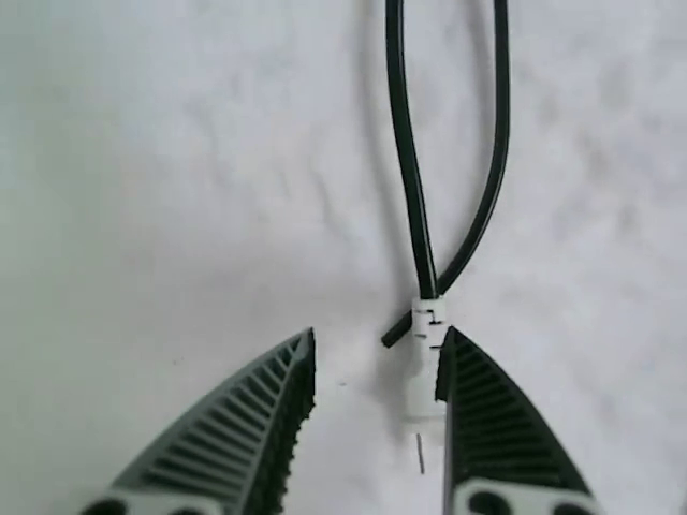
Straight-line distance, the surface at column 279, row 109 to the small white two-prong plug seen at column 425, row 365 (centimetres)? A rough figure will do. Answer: 9 cm
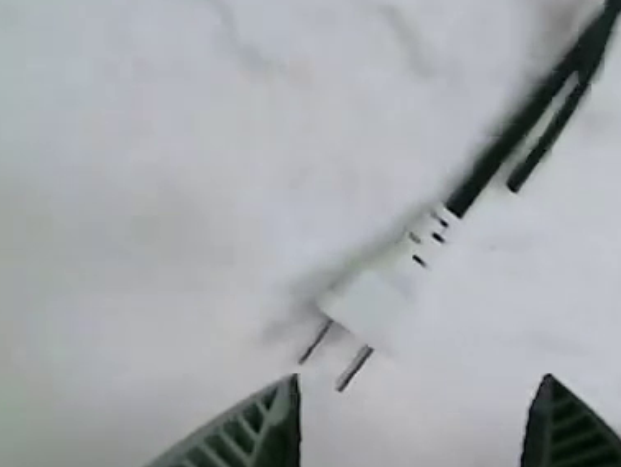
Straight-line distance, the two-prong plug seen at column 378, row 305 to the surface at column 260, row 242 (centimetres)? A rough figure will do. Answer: 4 cm
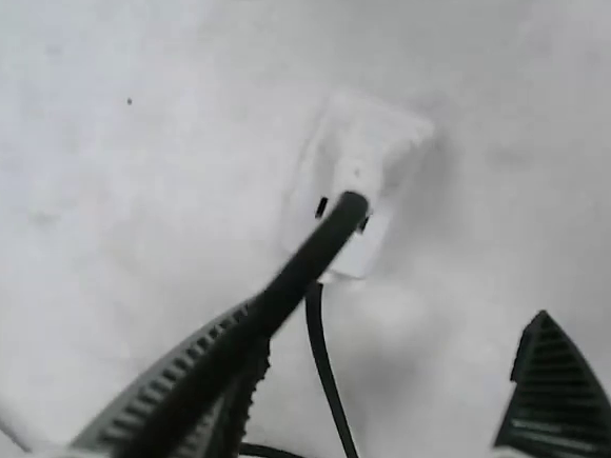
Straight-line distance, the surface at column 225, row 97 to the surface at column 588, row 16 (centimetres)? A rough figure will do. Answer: 11 cm
